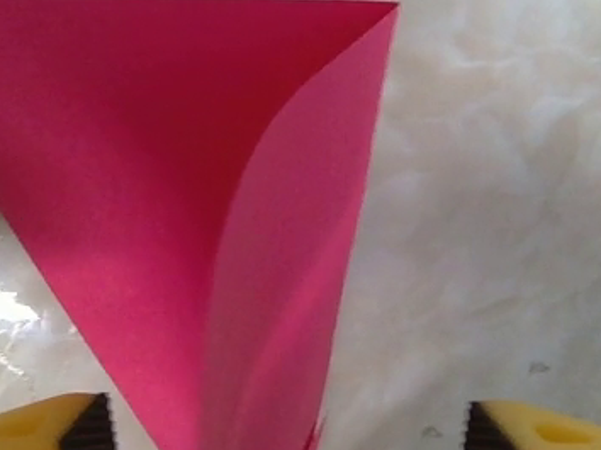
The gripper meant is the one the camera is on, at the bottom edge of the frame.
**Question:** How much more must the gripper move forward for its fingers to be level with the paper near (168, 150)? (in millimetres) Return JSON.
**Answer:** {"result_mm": 27}

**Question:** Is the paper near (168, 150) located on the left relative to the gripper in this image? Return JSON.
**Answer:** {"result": true}

